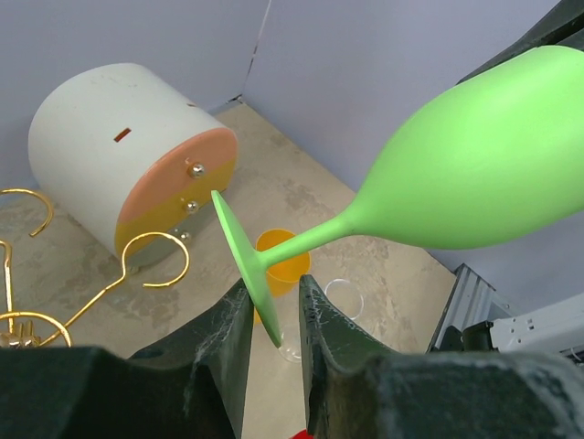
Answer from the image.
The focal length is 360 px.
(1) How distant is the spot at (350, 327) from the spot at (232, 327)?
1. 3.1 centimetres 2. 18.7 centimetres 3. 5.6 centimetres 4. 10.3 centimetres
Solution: 1
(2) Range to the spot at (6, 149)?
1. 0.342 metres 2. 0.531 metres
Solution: 2
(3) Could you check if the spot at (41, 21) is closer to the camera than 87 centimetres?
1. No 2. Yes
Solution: 2
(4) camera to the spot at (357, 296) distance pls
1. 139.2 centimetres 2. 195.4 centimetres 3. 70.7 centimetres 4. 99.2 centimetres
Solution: 3
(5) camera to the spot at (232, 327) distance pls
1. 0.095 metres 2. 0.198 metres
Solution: 1
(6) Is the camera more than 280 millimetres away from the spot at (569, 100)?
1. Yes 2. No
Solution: 2
